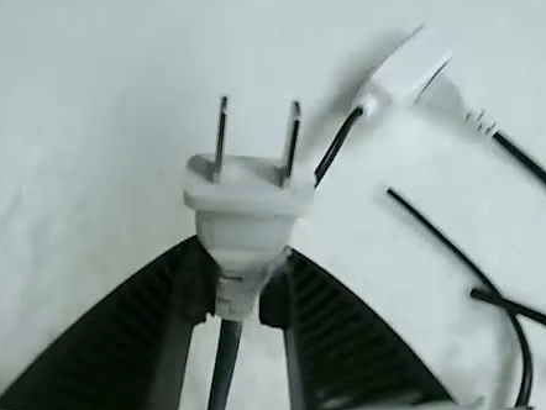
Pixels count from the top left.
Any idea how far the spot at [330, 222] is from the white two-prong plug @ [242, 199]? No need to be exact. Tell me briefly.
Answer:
I'd say 0.15 m.
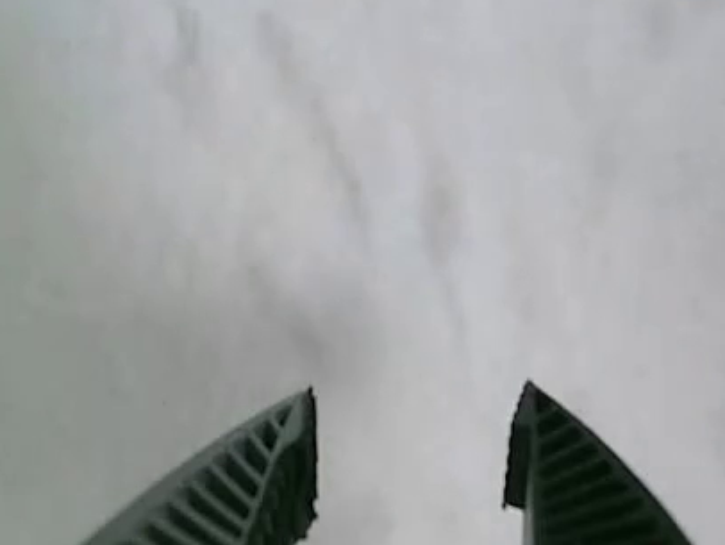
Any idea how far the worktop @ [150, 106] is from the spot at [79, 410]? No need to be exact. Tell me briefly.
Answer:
I'd say 0.06 m.
